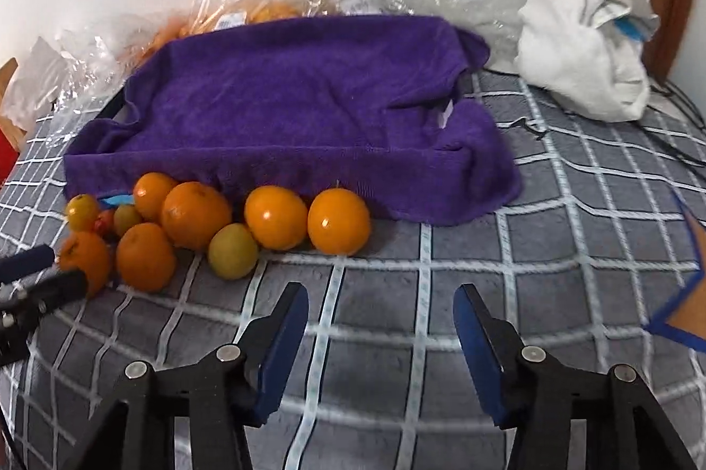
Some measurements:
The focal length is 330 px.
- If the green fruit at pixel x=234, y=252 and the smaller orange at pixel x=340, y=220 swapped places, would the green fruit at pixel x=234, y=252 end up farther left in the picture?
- No
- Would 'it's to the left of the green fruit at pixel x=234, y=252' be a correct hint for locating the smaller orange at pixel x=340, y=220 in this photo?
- No
